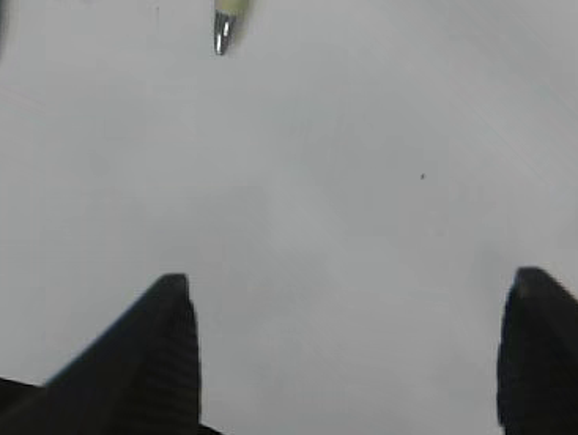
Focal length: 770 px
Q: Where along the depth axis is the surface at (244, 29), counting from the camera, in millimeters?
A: 290mm
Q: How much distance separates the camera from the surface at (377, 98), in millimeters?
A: 289mm
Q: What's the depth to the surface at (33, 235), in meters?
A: 0.329m
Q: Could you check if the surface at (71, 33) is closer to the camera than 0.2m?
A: No
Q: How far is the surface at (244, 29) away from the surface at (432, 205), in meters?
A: 0.099m
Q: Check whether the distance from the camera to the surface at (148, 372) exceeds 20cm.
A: No
